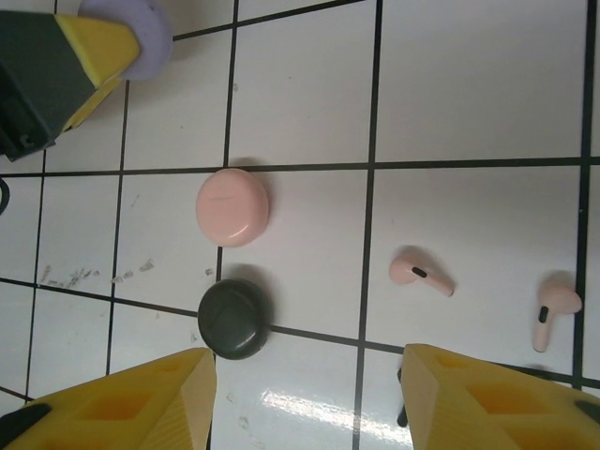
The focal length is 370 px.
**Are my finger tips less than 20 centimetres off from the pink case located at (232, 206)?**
Yes.

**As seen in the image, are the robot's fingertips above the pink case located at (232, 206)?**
No.

